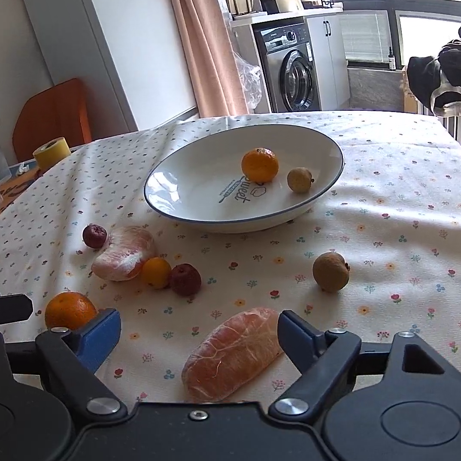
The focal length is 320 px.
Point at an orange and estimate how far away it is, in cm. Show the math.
Location: (259, 163)
Edges: (241, 165), (278, 165)
Size in the image = 278 - 241 = 37 px
Physical size ≈ 3.9 cm
Depth = focal length * physical size / size in the image = 320 * 3.9 / 37 = 33.7 cm
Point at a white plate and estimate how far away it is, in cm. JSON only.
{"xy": [197, 186], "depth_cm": 36.9}
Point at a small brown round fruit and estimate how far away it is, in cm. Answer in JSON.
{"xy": [330, 270], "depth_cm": 20.6}
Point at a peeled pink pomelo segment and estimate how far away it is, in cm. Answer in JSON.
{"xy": [242, 346], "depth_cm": 17.9}
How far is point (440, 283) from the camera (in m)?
0.182
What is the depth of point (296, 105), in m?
1.809
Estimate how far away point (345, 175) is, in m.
0.323
